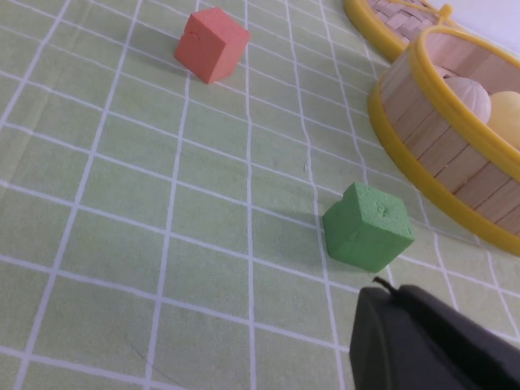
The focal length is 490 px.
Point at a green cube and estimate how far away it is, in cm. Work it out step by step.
Position in the image: (367, 227)
Edges: (325, 212), (409, 245)
Size in the image = sqrt((409 - 325)^2 + (245 - 212)^2) = 90 px
Actual size: about 5.1 cm
Distance from the camera = focal length * actual size / size in the image = 490 * 5.1 / 90 = 27.8 cm
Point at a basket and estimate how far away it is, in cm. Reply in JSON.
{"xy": [440, 146], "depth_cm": 36.4}
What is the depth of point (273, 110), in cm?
37.1
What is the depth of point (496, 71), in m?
0.50
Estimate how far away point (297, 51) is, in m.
0.46
